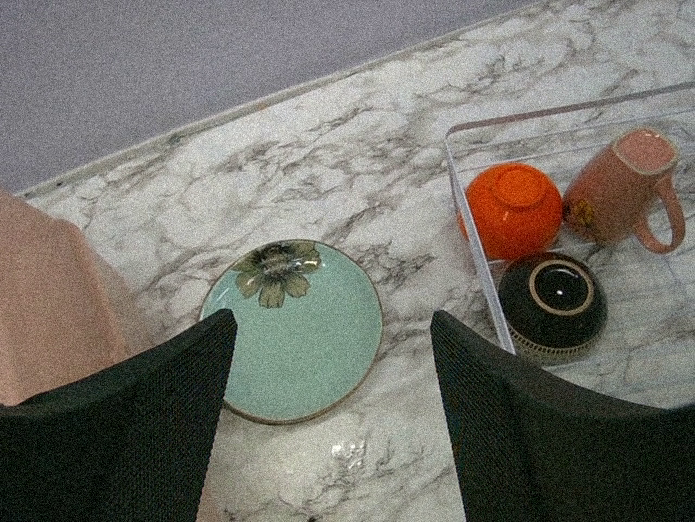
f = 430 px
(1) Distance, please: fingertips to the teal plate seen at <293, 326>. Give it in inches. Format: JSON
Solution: {"value_in": 12.5}
